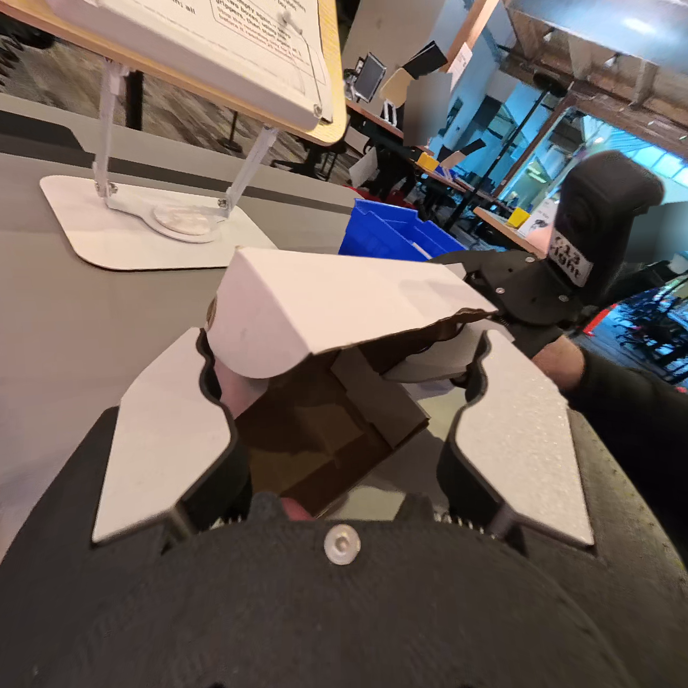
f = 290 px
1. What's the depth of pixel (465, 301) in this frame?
Maybe 16.3 cm.
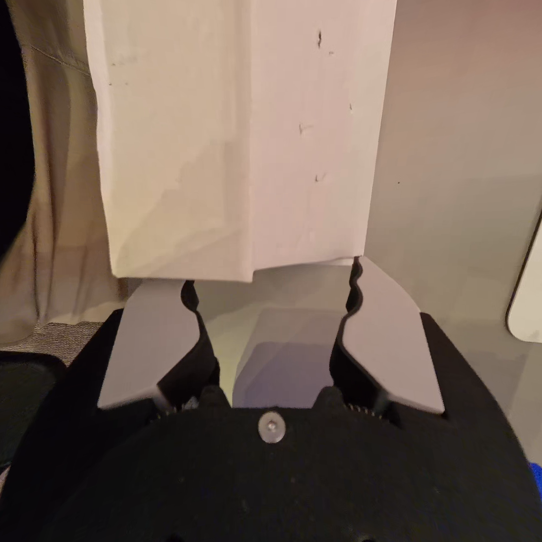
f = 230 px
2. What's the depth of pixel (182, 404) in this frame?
Maybe 6.8 cm.
